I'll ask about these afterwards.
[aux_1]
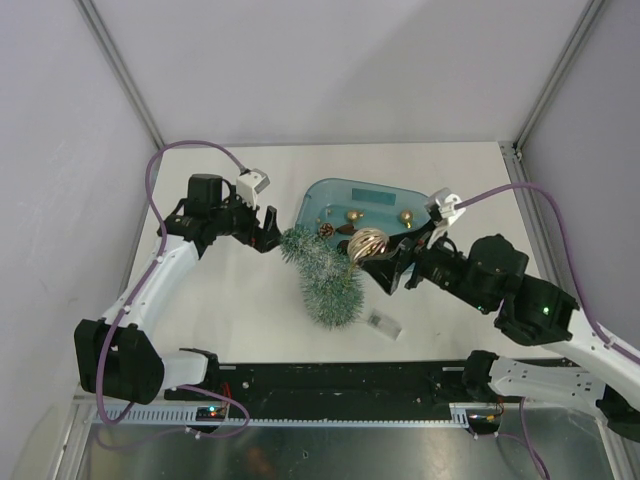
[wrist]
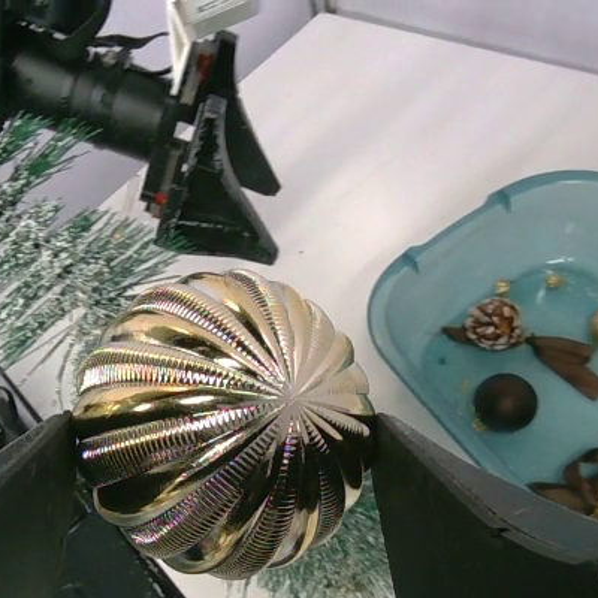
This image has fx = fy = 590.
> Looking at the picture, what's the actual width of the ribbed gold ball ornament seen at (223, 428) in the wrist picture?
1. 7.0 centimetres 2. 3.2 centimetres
1.
